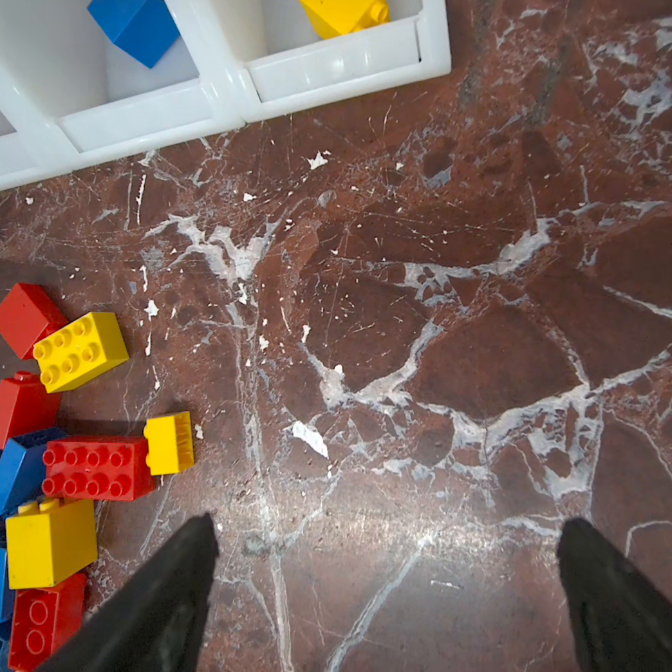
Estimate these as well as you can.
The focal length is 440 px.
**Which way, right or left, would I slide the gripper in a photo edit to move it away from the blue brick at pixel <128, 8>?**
Right

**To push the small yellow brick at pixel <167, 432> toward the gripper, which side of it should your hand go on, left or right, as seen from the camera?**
Left

